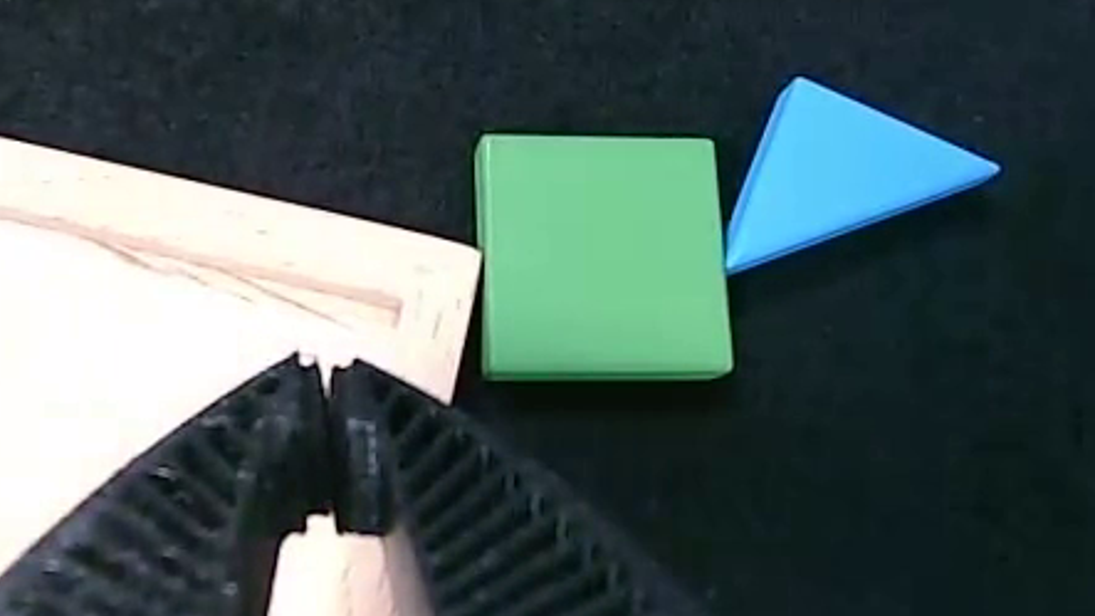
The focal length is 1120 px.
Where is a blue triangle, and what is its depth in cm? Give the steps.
Pixel: (846, 176)
Edge pixels: (813, 82), (865, 226)
Apparent size = √((865 − 813)² + (226 − 82)²) = 153 px
Actual size ≈ 2.4 cm
Depth = focal length × actual size ÷ apparent size = 1120 × 2.4 ÷ 153 = 17.6 cm
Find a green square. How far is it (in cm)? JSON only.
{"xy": [604, 256], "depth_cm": 16.3}
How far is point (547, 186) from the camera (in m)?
0.17
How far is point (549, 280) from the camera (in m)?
0.16
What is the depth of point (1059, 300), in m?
0.18
